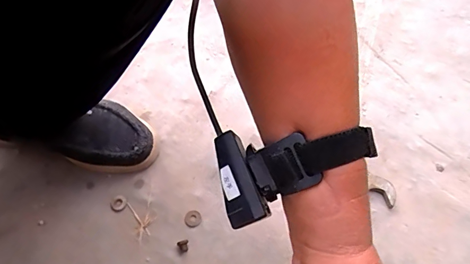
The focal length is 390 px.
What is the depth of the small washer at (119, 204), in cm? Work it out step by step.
Opposite edges: (109, 204), (127, 204)
Real size: about 2.4 cm
Size in the image = 127 - 109 = 18 px
Distance = focal length * real size / size in the image = 390 * 2.4 / 18 = 52.0 cm
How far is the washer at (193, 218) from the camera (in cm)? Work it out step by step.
Opposite edges: (184, 219), (201, 219)
Real size: about 2.4 cm
Size in the image = 201 - 184 = 17 px
Distance = focal length * real size / size in the image = 390 * 2.4 / 17 = 55.1 cm
